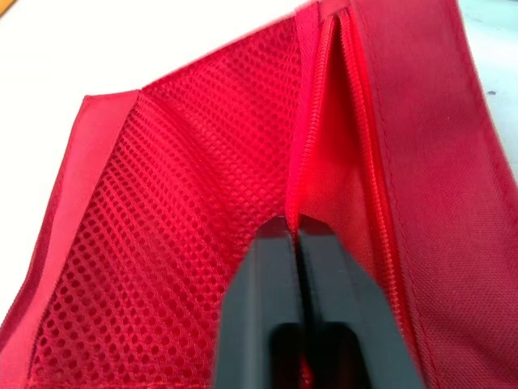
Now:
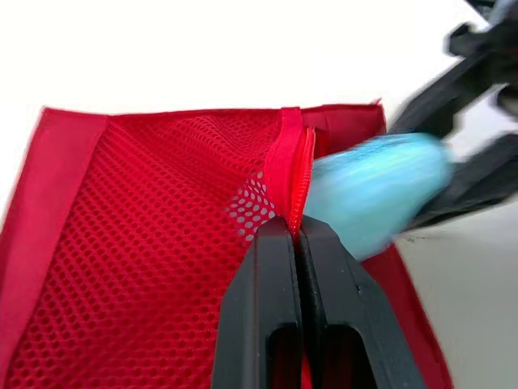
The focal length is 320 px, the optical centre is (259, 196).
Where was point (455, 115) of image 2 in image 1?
out of view
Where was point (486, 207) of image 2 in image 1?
out of view
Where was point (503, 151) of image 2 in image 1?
out of view
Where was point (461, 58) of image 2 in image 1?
out of view
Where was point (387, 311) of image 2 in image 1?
on the gripper
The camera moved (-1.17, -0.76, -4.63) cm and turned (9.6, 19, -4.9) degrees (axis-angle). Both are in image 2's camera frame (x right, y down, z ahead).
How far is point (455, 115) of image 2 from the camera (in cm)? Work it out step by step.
Match in image 1: out of view, so can't triangulate
Depth by eye ≈ 12.9 cm
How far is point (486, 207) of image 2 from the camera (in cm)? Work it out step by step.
Match in image 1: out of view, so can't triangulate
Depth by eye ≈ 11.4 cm
